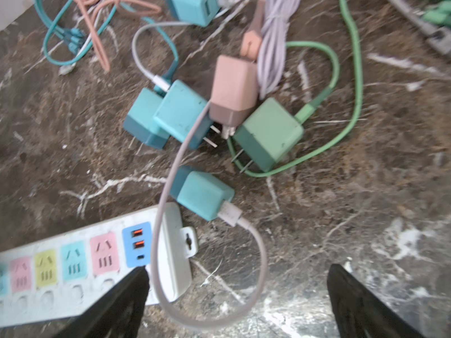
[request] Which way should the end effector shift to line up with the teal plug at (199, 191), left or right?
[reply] Left.
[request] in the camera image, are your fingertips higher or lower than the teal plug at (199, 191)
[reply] Lower.
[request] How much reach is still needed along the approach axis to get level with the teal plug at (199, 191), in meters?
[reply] 0.065 m.
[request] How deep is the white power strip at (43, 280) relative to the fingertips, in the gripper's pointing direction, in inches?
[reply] 2.8 in.
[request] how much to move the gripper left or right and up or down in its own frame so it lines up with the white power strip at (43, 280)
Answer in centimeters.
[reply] 20.8 cm left; 10.7 cm down.
